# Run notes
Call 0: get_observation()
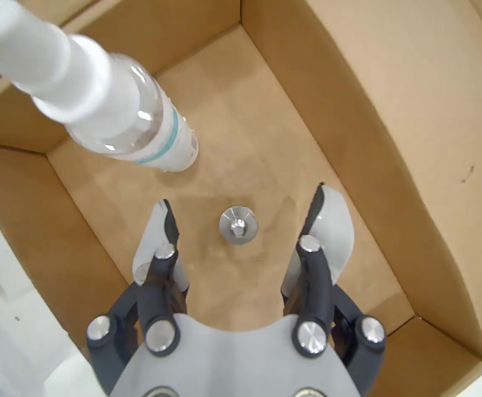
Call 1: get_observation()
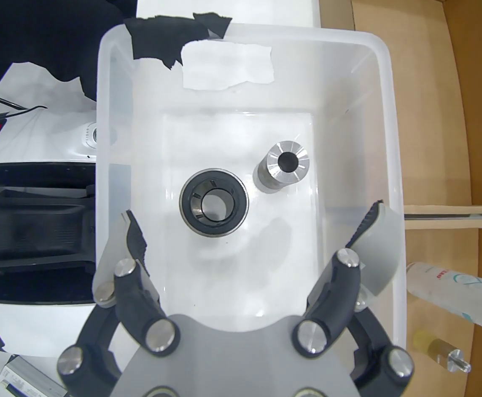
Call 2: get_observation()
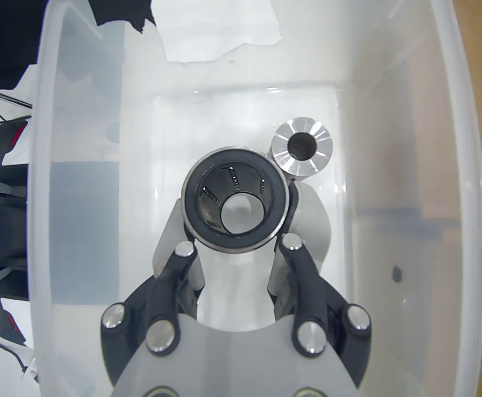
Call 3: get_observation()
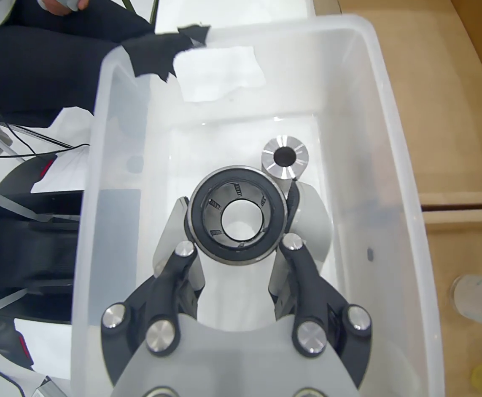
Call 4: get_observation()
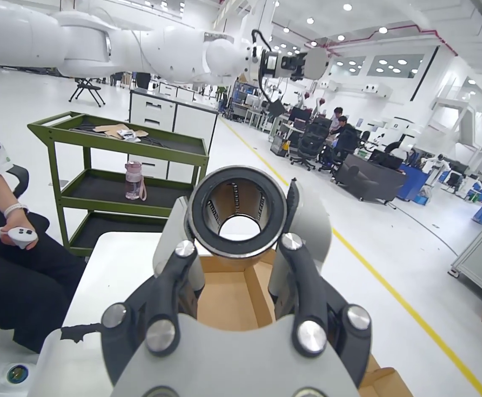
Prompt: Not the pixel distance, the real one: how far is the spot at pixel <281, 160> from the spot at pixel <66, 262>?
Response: 3859 millimetres.

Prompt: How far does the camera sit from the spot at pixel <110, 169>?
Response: 2104 millimetres.

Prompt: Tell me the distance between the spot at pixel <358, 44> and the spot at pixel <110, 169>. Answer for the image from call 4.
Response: 7431 millimetres.

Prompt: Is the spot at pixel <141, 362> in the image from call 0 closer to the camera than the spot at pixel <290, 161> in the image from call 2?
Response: Yep.

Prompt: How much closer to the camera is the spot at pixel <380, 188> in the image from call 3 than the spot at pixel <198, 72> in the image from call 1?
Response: 41 millimetres.

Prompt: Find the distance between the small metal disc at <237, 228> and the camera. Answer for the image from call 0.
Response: 124 millimetres.

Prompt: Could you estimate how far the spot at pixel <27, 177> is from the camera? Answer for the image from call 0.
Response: 143 millimetres.

